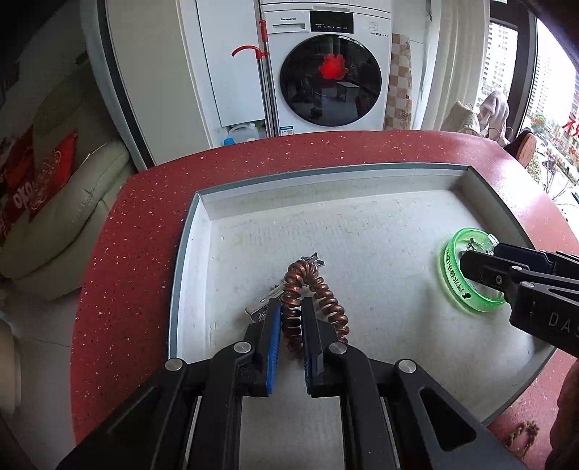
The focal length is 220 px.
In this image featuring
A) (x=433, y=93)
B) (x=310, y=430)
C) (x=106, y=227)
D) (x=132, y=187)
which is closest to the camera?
(x=310, y=430)

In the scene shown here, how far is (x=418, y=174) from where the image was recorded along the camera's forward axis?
0.188m

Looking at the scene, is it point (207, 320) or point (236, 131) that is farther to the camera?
point (236, 131)

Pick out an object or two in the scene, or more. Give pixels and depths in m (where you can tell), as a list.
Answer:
- silver clip (263, 302)
- copper coil bracelet (315, 289)
- tray (326, 174): 0.179 m

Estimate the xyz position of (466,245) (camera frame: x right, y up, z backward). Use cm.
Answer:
(15.7, 0.1, -15.6)

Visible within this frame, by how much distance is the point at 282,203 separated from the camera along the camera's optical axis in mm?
195

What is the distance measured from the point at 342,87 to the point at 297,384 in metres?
1.142

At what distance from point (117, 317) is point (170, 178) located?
194 mm

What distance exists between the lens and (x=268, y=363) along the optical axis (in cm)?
7.0

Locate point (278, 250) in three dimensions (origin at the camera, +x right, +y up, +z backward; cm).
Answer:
(-1.0, -0.2, -17.1)

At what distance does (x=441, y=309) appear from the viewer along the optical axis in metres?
0.128

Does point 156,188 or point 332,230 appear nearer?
point 332,230

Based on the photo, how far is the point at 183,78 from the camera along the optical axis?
0.511m

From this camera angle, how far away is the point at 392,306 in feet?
0.443

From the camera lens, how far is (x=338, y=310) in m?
0.122

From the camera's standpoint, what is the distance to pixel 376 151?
26.0 cm

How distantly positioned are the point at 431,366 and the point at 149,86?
927mm

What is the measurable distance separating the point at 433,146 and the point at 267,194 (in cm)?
28.1
